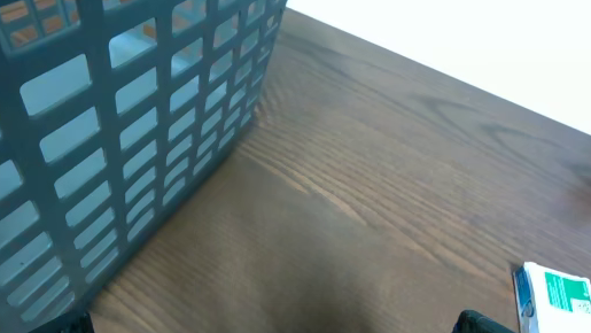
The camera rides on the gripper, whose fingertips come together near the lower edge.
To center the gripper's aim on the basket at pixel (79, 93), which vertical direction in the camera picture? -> Direction: up.
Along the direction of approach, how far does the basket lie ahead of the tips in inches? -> 2.5 inches forward.
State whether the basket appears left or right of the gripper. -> Left, I think.
